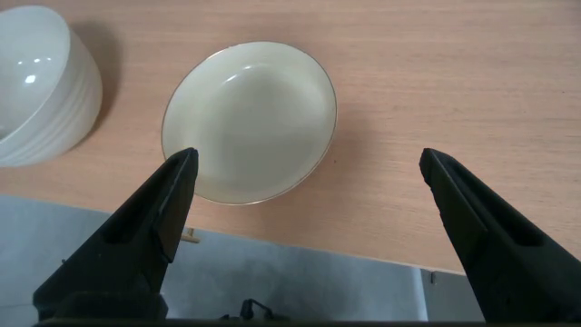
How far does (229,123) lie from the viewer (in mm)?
269

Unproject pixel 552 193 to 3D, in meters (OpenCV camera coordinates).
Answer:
(0.178, 0.021, 0.200)

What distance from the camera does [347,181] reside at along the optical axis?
9.16 inches

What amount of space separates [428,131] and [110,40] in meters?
0.349

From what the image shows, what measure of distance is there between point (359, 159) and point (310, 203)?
52 mm

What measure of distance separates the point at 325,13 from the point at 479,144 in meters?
0.181

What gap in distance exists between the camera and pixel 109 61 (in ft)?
1.075

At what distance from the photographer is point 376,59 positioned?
0.257 meters

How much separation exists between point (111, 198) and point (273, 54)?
0.204m

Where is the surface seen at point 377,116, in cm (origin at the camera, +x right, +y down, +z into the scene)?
(7.1, -3.7, 24.1)

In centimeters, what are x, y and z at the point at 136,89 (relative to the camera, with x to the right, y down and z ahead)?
(-15.8, -7.6, 30.7)

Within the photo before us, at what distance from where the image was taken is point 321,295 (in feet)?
2.815

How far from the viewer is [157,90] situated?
301 mm

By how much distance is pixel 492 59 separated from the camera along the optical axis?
0.235 m

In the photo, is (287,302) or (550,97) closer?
(550,97)

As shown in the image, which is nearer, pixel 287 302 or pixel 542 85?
pixel 542 85

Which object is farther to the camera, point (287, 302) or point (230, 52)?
point (287, 302)

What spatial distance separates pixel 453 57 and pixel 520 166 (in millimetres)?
99

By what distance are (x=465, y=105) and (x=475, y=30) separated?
7.0 centimetres

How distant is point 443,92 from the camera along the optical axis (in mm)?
236

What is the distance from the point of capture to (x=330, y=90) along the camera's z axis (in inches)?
9.25
